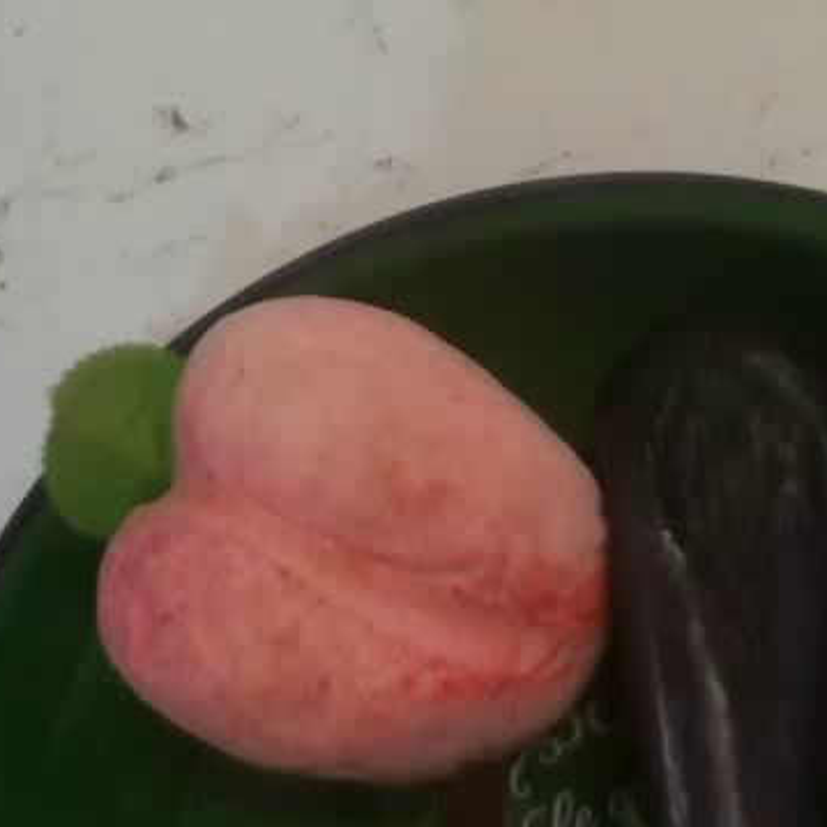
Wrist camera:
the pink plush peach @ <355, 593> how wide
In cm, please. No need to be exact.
Around 6 cm, I'd say.
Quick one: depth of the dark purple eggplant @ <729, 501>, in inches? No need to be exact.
About 8 in.
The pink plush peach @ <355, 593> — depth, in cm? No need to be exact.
Roughly 19 cm from the viewpoint.
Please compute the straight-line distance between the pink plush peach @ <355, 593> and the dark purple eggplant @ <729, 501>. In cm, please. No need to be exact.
I get 5 cm.
